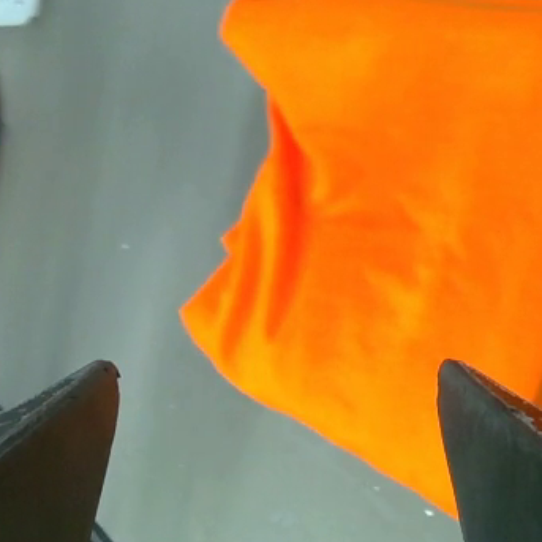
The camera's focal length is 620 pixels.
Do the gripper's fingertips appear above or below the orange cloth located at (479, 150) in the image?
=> below
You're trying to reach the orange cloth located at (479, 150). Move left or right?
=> right
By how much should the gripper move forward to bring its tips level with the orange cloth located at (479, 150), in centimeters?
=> 10.3 centimeters
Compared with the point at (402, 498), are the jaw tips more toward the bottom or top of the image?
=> top
